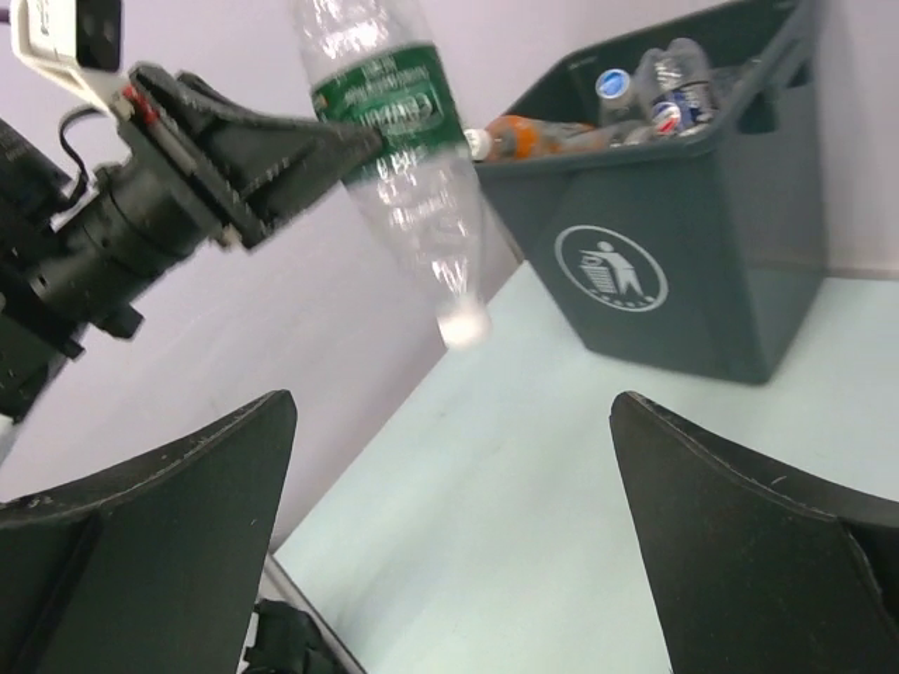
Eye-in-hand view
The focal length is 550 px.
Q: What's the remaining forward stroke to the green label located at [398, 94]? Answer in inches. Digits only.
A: 8.0
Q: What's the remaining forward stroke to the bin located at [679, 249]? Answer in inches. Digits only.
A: 12.1
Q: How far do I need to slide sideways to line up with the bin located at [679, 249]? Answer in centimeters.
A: 21.0 to the right
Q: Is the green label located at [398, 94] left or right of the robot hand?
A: left
